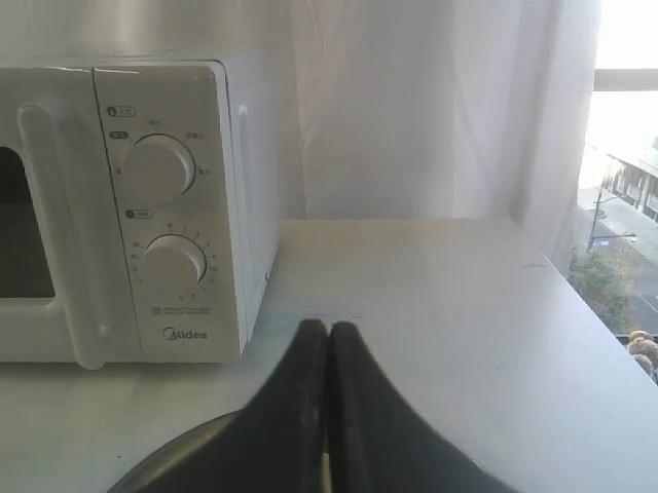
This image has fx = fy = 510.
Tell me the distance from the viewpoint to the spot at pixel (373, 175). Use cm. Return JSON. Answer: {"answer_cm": 78.8}
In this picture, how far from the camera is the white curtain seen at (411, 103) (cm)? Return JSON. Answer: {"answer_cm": 74.5}
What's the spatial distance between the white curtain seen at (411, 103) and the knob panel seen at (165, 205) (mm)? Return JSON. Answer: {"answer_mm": 483}
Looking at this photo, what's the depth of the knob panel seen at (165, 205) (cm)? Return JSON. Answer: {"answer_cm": 35.8}
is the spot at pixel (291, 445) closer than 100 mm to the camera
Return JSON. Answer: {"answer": true}
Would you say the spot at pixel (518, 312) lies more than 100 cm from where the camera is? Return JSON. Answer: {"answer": false}
